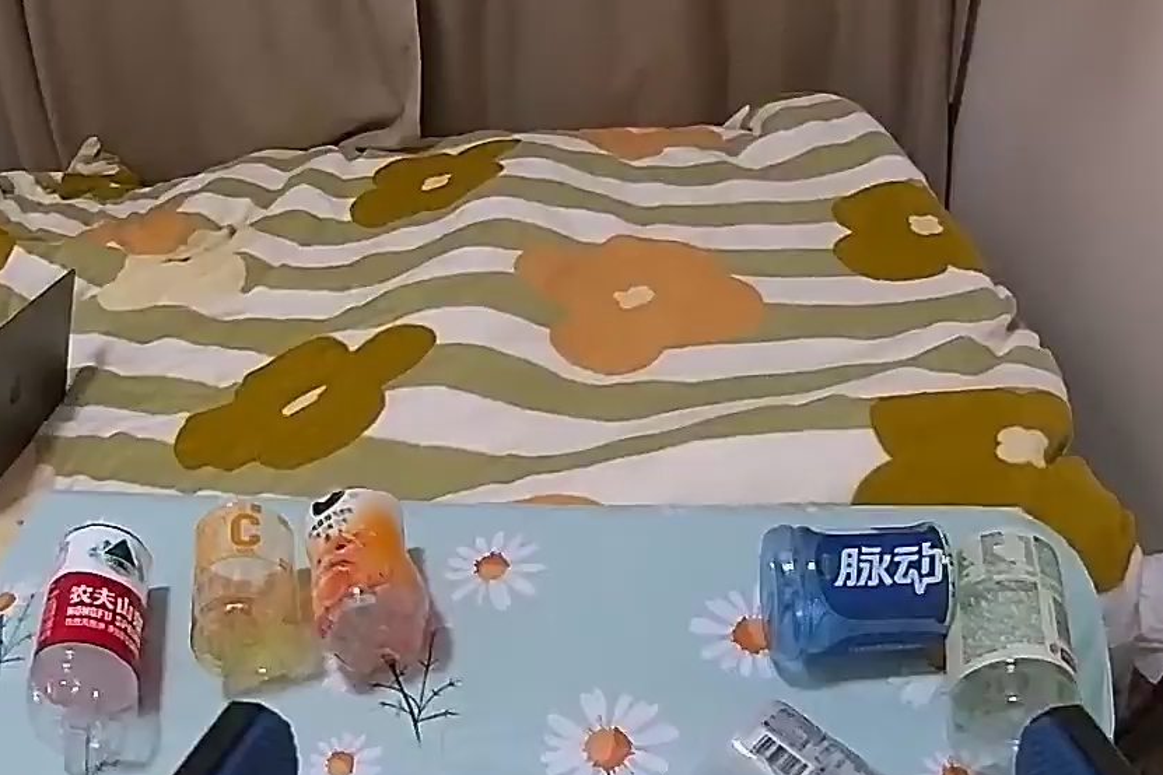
Cutting a strip off one side of this photo to lose the yellow cup @ (247, 595) but keep the pale green cup @ (1013, 630), which side should I cut, right or left?
=> left
If this image were rotated a full 360 degrees, on which side of the yellow cup @ (247, 595) would the blue cup @ (857, 602) be, right or left?
=> right
After a left-right flip of the picture, where would the orange cup @ (367, 588) sit relative to the red-label cup @ (93, 637): right or left?
=> left
If the orange cup @ (367, 588)'s image x-coordinate (increasing rightward) were mistakenly reported using the blue cup @ (857, 602)'s, would the value be too small or too large?
=> too large
